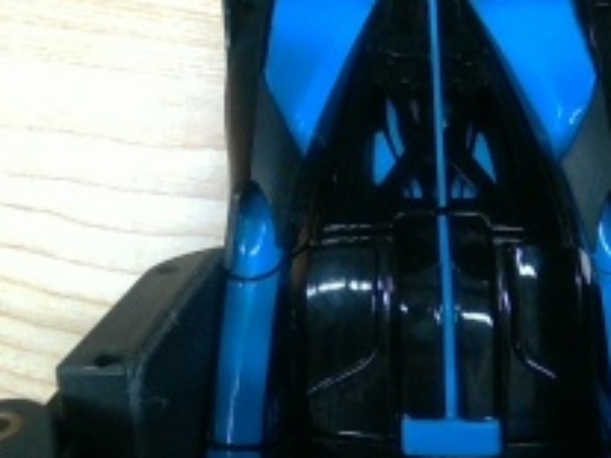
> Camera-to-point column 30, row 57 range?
170 mm
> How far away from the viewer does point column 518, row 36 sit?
90 mm
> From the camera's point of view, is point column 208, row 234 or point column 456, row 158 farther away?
point column 208, row 234
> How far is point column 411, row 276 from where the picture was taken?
85 mm
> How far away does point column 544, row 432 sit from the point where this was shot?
79 mm
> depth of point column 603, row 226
83 mm
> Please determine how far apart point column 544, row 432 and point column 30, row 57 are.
151 mm
